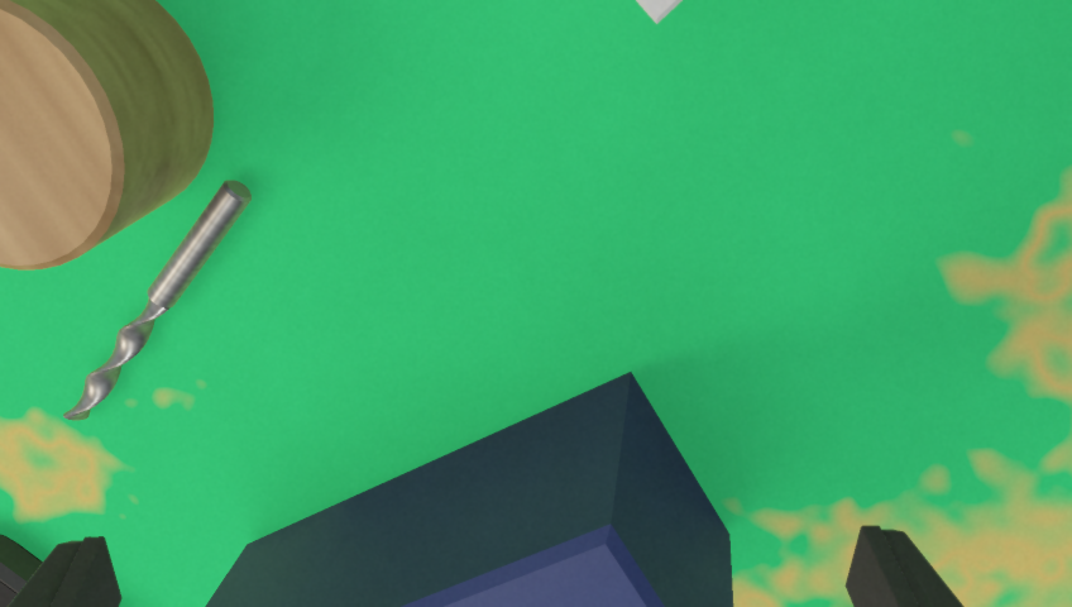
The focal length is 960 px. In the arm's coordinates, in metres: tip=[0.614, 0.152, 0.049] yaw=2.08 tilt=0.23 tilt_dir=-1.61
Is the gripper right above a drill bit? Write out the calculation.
Drill bit: pixel (166, 290)
Going straight down, the gripper lands at: (539, 395)
Offset right in the image ≈ -0.058 m
Offset up in the image ≈ 0.015 m
Image right, in the arm's axes = (cos(yaw), sin(yaw)) = (cos(2.08), sin(2.08)) = (-0.487, 0.873)
Image up, in the arm's axes = (-sin(yaw), cos(yaw)) = (-0.873, -0.487)
Move = offset right * image right + offset up * image up = -0.058 * (-0.487, 0.873) + 0.015 * (-0.873, -0.487) = (0.015, -0.058) m
New position = tip + move = (0.614, 0.152) + (0.015, -0.058) = (0.629, 0.094) m
Distance to move = sqrt(0.015^2 + (-0.058)^2) = 0.060 m
Lined up (within 0.02 m)? 0.060 >= 0.02, so no
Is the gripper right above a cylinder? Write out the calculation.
Cylinder: pixel (92, 123)
Going straight down, the gripper lands at: (539, 395)
Offset right in the image ≈ -0.051 m
Offset up in the image ≈ 0.047 m
Image right, in the arm's axes = (cos(yaw), sin(yaw)) = (cos(2.08), sin(2.08)) = (-0.487, 0.873)
Image up, in the arm's axes = (-sin(yaw), cos(yaw)) = (-0.873, -0.487)
Move = offset right * image right + offset up * image up = -0.051 * (-0.487, 0.873) + 0.047 * (-0.873, -0.487) = (-0.016, -0.067) m
New position = tip + move = (0.614, 0.152) + (-0.016, -0.067) = (0.598, 0.085) m
Distance to move = sqrt((-0.016)^2 + (-0.067)^2) = 0.069 m
Lined up (within 0.02 m)? 0.069 >= 0.02, so no
